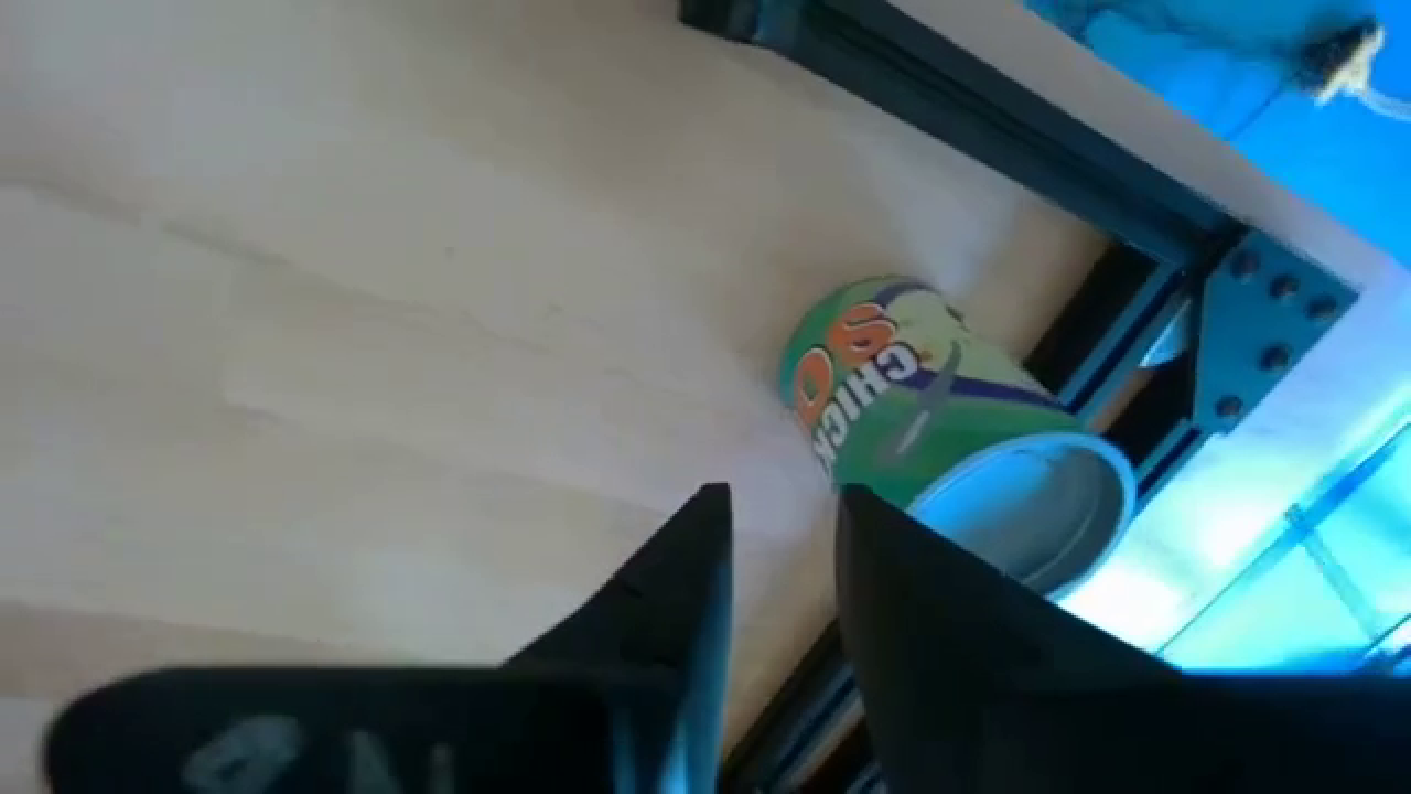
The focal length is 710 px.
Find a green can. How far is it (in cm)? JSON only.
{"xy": [938, 420], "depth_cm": 16.5}
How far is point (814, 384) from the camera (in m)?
0.20
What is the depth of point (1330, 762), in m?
0.03
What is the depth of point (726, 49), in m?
0.17
